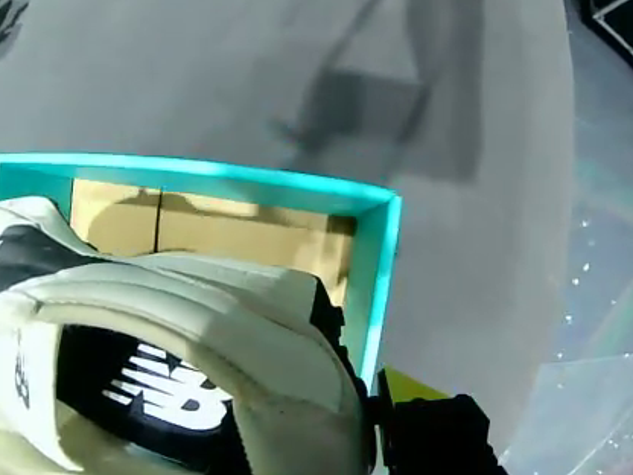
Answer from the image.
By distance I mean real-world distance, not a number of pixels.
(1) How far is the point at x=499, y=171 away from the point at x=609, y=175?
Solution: 57.8 in
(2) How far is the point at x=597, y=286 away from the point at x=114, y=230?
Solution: 71.1 in
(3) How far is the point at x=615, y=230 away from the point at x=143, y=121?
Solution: 73.9 in
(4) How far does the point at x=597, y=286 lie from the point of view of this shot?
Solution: 44.2 in
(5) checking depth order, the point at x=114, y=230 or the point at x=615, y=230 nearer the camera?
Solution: The point at x=114, y=230
